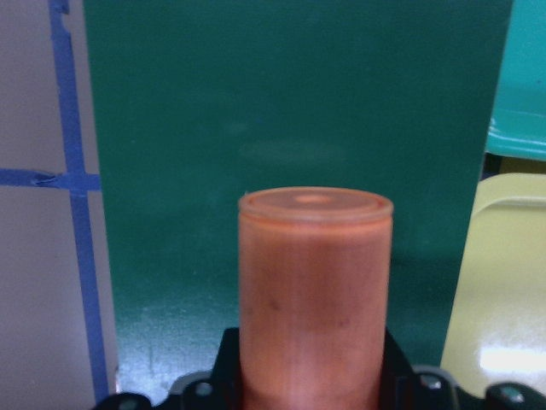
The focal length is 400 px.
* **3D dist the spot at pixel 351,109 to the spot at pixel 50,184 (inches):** 6.9
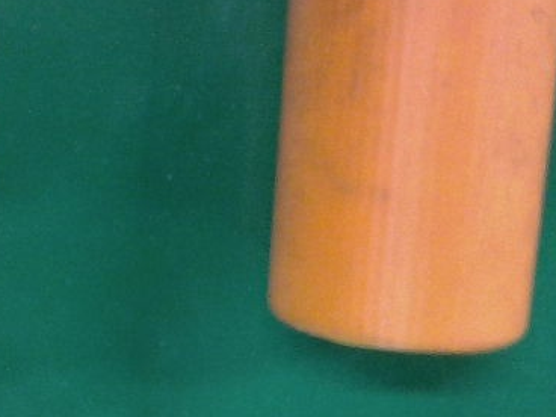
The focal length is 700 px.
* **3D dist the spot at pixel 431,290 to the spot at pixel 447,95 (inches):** 1.3
